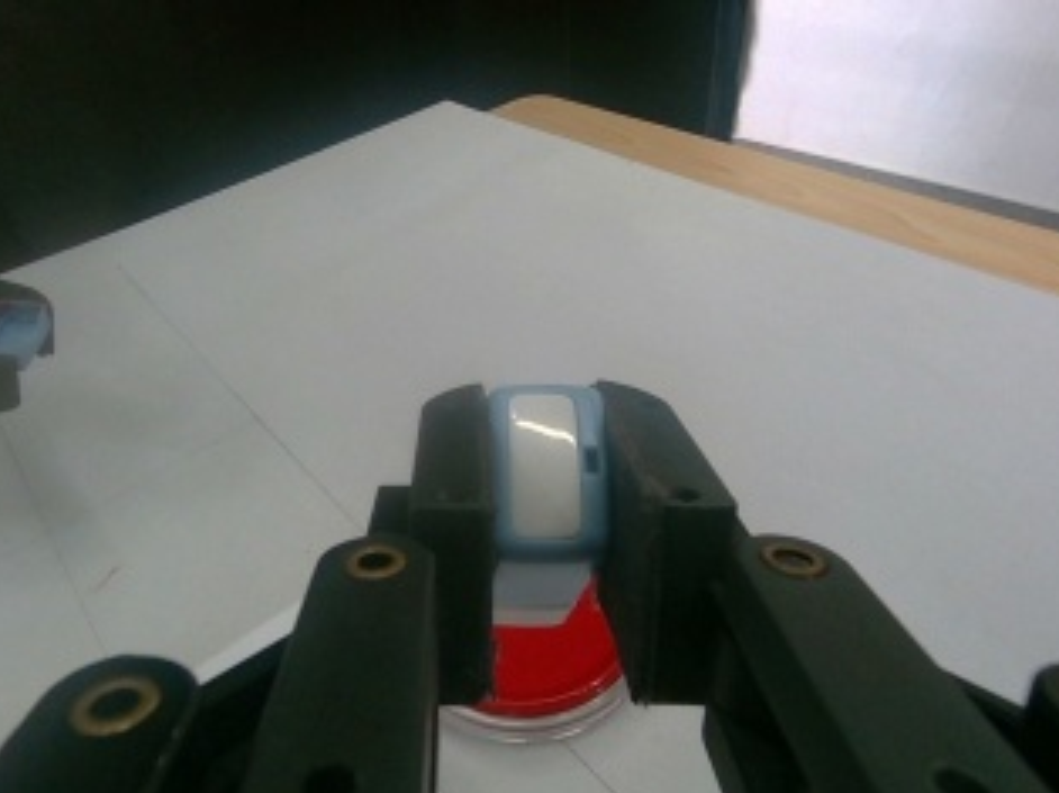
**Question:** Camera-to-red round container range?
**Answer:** 201 mm

